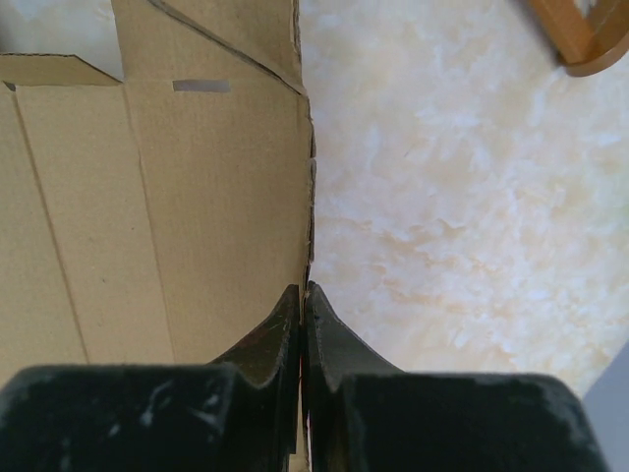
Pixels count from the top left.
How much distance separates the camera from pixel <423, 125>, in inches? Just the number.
9.9
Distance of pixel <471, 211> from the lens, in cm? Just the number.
28.6
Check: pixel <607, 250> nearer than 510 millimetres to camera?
Yes
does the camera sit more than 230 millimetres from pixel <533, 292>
Yes
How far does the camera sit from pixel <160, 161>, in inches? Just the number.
7.6
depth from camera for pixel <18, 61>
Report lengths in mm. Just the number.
161
